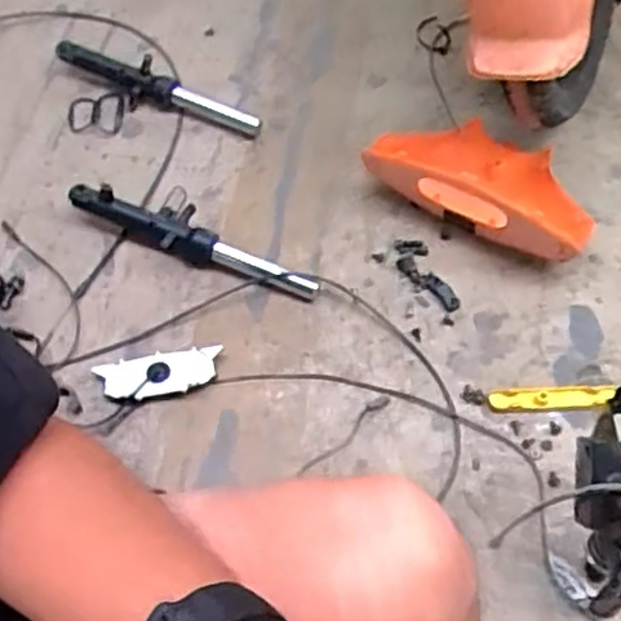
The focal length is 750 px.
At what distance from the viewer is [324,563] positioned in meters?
0.343

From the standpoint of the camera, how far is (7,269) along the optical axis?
93.1 cm

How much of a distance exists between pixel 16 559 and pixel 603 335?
0.766 meters

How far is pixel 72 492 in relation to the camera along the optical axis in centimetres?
33.8

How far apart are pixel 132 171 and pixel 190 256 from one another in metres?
0.171

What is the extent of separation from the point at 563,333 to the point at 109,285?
0.556 m

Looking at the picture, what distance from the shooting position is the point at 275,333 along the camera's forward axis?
35.54 inches

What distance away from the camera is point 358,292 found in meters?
0.932

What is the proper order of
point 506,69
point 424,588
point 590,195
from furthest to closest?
point 590,195 → point 506,69 → point 424,588

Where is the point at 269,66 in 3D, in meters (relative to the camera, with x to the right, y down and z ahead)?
(-0.060, -0.350, 1.079)

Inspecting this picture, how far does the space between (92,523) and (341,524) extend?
113 millimetres

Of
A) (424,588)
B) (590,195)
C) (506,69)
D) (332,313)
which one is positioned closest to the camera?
(424,588)

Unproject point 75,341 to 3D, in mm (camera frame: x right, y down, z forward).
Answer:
(-285, 38, 902)

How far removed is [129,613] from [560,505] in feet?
1.971

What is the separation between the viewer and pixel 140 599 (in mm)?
307

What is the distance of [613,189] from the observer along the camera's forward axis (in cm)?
104.0

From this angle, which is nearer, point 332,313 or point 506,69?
point 506,69

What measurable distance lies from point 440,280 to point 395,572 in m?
0.631

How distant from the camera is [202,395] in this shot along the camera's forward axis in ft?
2.826

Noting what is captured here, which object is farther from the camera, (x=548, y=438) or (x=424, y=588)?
(x=548, y=438)

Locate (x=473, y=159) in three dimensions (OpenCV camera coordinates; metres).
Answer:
(0.211, -0.197, 0.995)

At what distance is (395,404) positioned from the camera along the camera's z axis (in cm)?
87.1

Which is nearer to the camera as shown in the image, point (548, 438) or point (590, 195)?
point (548, 438)
